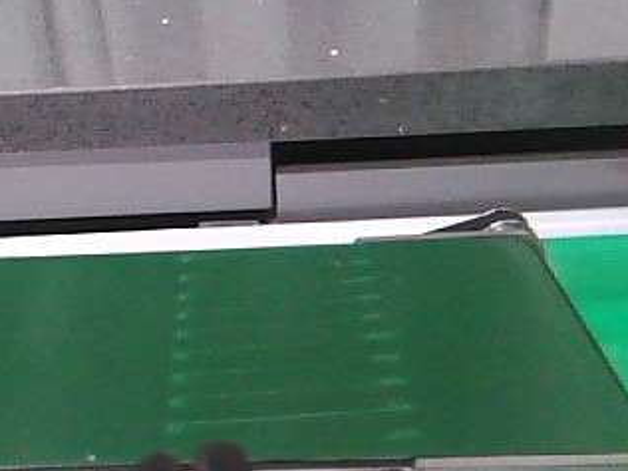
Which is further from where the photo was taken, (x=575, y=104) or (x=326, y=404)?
(x=575, y=104)

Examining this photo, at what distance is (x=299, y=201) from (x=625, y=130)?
7.64 inches

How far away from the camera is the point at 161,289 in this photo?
15.39 inches

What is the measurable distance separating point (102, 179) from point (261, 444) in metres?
0.33

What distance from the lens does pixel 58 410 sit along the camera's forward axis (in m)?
0.32

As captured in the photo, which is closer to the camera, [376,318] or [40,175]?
[376,318]

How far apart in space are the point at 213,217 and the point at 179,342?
0.27 metres

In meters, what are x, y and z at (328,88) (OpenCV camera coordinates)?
(0.008, -0.084, 0.566)

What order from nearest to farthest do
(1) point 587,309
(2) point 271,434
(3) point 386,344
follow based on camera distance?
(2) point 271,434 < (3) point 386,344 < (1) point 587,309

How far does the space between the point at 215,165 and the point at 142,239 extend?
0.06 m

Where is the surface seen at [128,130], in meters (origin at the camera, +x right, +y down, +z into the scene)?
(-0.108, -0.062, 0.565)

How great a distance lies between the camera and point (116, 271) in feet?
1.33

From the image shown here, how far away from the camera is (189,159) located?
589 millimetres

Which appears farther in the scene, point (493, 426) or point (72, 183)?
point (72, 183)

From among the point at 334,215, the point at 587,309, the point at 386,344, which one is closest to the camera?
the point at 386,344

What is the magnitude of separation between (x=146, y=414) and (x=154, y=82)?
289mm

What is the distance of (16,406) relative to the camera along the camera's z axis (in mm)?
319

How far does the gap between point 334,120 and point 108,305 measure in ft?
0.77

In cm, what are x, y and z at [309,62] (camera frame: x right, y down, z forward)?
(-0.3, -10.3, 59.2)

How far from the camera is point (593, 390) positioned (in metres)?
0.33

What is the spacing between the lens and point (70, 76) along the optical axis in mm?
579

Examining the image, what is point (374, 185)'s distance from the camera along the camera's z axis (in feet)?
2.02

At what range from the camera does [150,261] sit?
41.4cm
